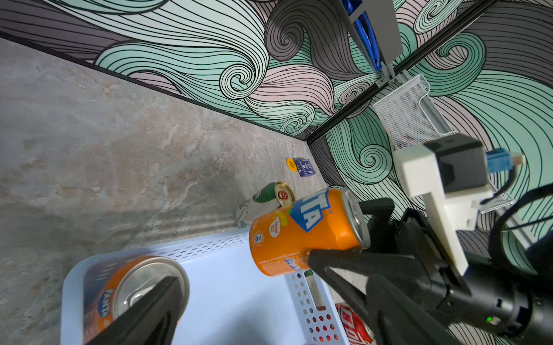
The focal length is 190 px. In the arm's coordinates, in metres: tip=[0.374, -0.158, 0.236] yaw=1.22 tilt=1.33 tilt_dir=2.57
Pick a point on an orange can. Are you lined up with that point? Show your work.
Orange can: at (321, 222)
Where the gripper would land if lowered straight down: (141, 337)
Offset right in the image ≈ 0.057 m
Offset up in the image ≈ 0.058 m
Image right, in the arm's axes = (cos(yaw), sin(yaw)) = (cos(1.22), sin(1.22)) = (0.344, 0.939)
Image up, in the arm's axes = (-sin(yaw), cos(yaw)) = (-0.939, 0.344)
Move = offset right × image right + offset up × image up = 0.057 × (0.344, 0.939) + 0.058 × (-0.939, 0.344) = (-0.035, 0.073) m
Target = tip + move = (0.374, -0.158) + (-0.035, 0.073) = (0.339, -0.085) m
Distance to move = √((-0.035)² + 0.073²) = 0.081 m
Lined up (within 0.02 m)? 0.081 ≥ 0.02, so no
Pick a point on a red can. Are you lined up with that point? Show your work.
Red can: at (354, 328)
Where the gripper would land if lowered straight down: (141, 337)
Offset right in the image ≈ 0.312 m
Offset up in the image ≈ 0.025 m
Image right, in the arm's axes = (cos(yaw), sin(yaw)) = (cos(1.22), sin(1.22)) = (0.344, 0.939)
Image up, in the arm's axes = (-sin(yaw), cos(yaw)) = (-0.939, 0.344)
Move = offset right × image right + offset up × image up = 0.312 × (0.344, 0.939) + 0.025 × (-0.939, 0.344) = (0.084, 0.302) m
Target = tip + move = (0.374, -0.158) + (0.084, 0.302) = (0.458, 0.144) m
Distance to move = √(0.084² + 0.302²) = 0.313 m
Lined up (within 0.02 m)? 0.313 ≥ 0.02, so no
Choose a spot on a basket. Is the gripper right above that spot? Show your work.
Basket: at (246, 307)
Where the gripper would land if lowered straight down: (141, 337)
Offset right in the image ≈ 0.142 m
Offset up in the image ≈ 0.047 m
Image right, in the arm's axes = (cos(yaw), sin(yaw)) = (cos(1.22), sin(1.22)) = (0.344, 0.939)
Image up, in the arm's axes = (-sin(yaw), cos(yaw)) = (-0.939, 0.344)
Move = offset right × image right + offset up × image up = 0.142 × (0.344, 0.939) + 0.047 × (-0.939, 0.344) = (0.005, 0.150) m
Target = tip + move = (0.374, -0.158) + (0.005, 0.150) = (0.379, -0.008) m
Distance to move = √(0.005² + 0.150²) = 0.150 m
Lined up (within 0.02 m)? 0.150 ≥ 0.02, so no
